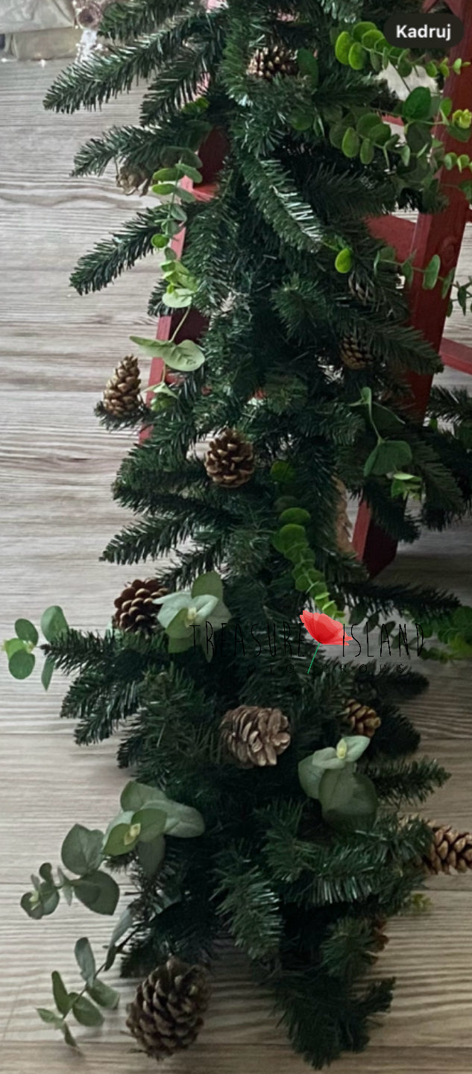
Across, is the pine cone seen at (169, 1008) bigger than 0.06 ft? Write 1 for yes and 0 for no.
1
